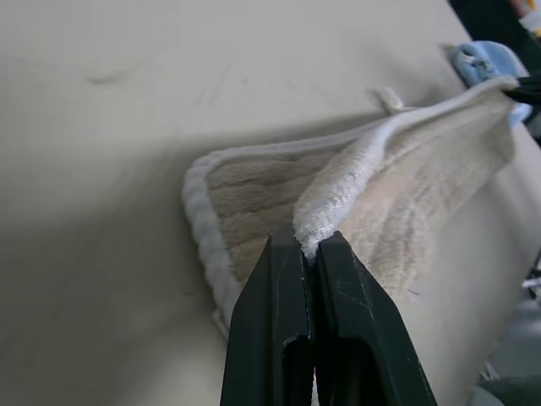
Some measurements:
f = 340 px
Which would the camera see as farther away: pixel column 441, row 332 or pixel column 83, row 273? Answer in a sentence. My answer is pixel column 441, row 332.
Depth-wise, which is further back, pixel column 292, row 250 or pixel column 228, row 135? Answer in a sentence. The farther one is pixel column 228, row 135.
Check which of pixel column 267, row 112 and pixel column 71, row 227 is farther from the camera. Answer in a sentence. Pixel column 267, row 112 is more distant.
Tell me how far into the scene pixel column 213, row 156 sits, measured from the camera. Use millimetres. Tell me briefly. Approximately 155 millimetres.
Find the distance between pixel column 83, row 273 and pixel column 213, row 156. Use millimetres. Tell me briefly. Straight line: 74 millimetres.
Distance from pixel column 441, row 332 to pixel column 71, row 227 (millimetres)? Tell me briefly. Roughly 215 millimetres in a straight line.
